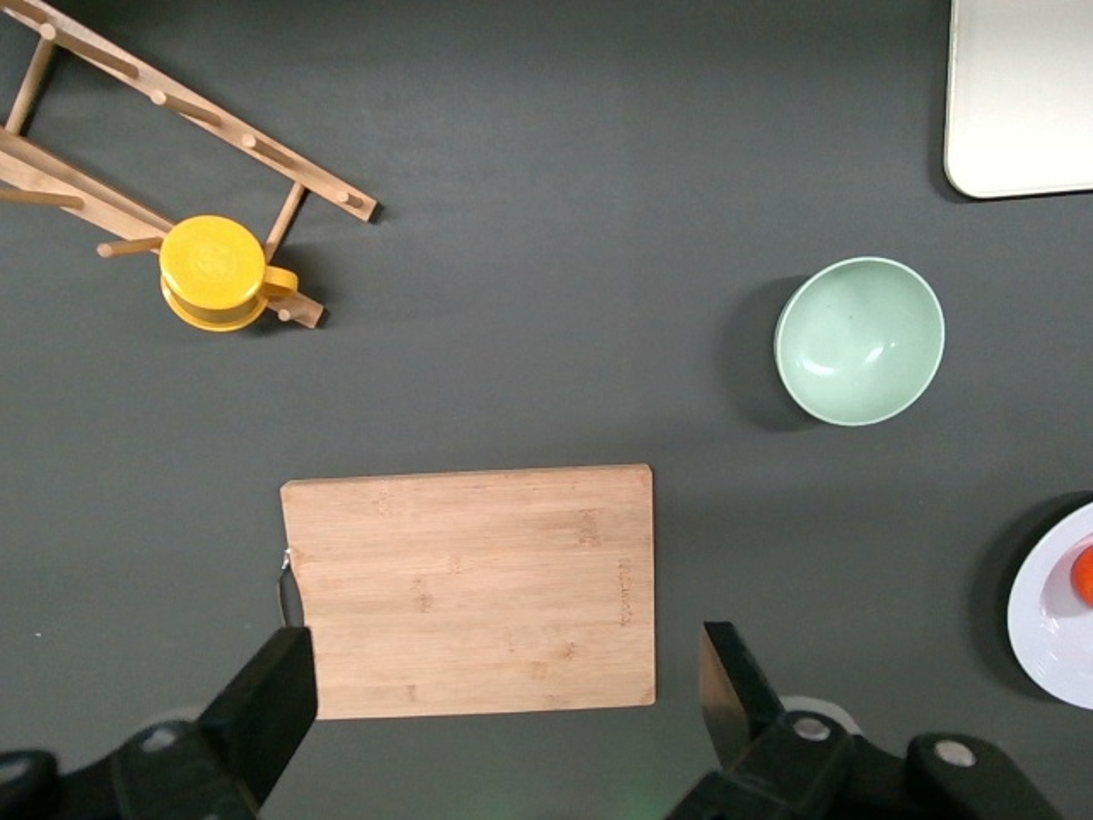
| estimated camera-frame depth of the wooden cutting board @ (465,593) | 61 centimetres |
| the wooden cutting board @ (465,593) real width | 33 centimetres |
